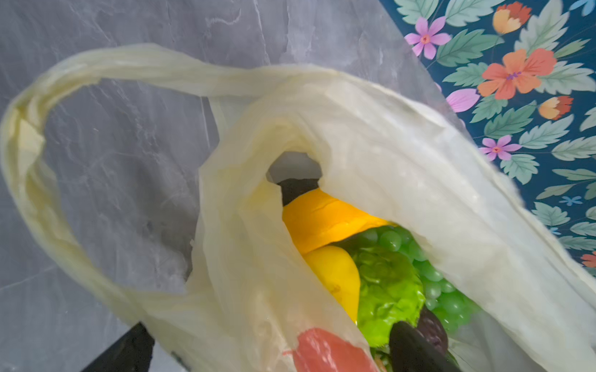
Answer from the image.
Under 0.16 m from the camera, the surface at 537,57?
No
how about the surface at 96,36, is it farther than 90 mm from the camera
Yes
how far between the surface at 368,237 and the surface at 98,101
Approximately 21.6 cm
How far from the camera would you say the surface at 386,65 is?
Approximately 34.9 cm
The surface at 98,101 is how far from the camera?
Approximately 14.8 cm
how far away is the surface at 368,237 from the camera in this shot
Approximately 20.4 cm
